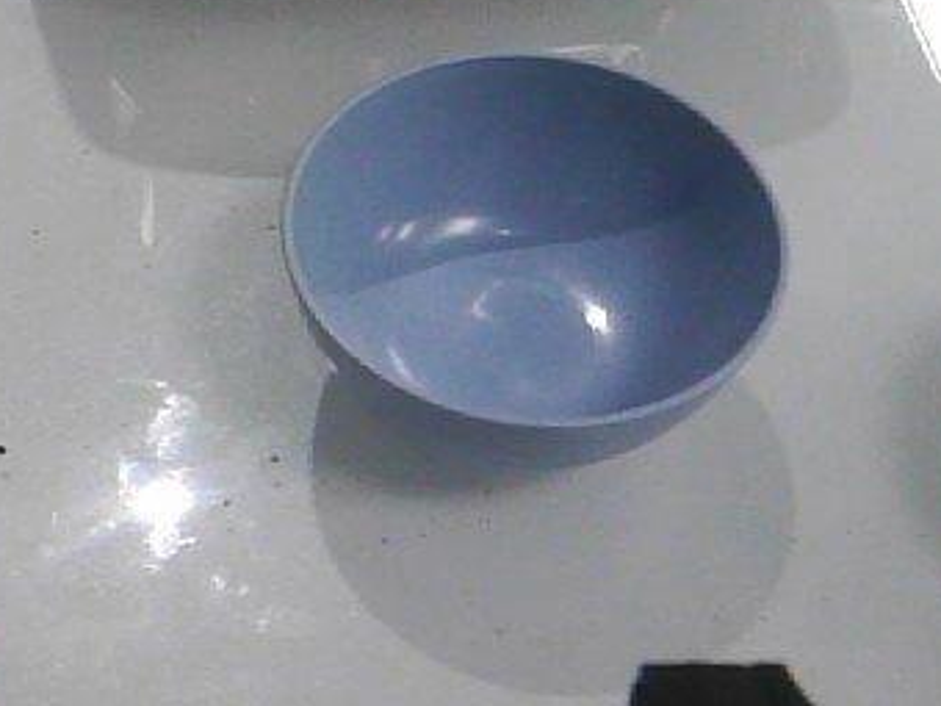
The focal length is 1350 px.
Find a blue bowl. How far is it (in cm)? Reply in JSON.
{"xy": [527, 239], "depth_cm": 42.5}
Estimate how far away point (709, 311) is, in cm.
38.0
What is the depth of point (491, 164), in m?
0.420
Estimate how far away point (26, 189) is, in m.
0.448
